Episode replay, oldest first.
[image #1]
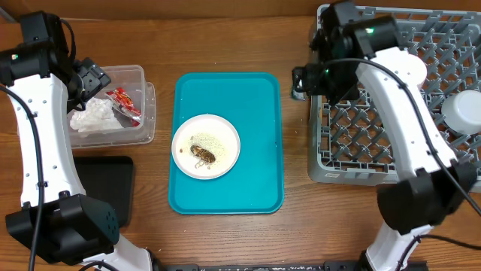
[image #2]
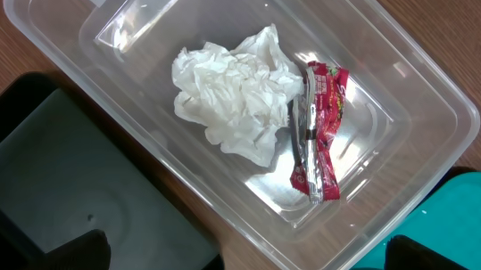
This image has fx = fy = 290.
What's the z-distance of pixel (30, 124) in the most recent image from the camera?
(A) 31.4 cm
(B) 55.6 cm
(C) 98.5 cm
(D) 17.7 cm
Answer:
(A) 31.4 cm
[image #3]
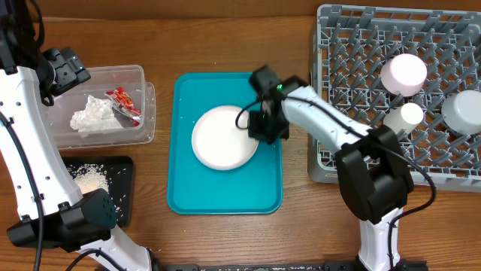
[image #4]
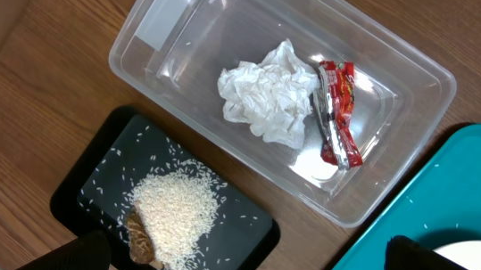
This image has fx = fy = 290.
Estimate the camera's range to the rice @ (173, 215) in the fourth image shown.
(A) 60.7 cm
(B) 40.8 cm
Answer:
(B) 40.8 cm
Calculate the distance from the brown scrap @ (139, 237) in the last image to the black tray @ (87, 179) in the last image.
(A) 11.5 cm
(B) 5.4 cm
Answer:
(A) 11.5 cm
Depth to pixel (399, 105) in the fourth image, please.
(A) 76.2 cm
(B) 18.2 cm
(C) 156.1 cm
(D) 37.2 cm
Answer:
(D) 37.2 cm
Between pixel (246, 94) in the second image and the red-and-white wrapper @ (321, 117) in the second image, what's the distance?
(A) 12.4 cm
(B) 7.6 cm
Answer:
(B) 7.6 cm
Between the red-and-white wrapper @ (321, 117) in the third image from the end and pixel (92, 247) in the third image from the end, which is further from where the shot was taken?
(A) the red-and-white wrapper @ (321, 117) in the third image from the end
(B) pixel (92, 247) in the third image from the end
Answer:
(A) the red-and-white wrapper @ (321, 117) in the third image from the end
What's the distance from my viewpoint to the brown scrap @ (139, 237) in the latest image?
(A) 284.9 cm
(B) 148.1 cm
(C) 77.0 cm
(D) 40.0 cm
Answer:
(D) 40.0 cm
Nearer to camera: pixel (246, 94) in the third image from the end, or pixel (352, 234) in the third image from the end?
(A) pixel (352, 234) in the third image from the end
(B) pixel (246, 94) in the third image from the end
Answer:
(B) pixel (246, 94) in the third image from the end
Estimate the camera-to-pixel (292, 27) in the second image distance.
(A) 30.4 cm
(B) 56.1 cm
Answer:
(A) 30.4 cm
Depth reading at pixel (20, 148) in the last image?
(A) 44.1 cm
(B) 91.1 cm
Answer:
(A) 44.1 cm
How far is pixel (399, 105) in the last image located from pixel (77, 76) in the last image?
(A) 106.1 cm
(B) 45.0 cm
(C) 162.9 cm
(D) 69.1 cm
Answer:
(B) 45.0 cm
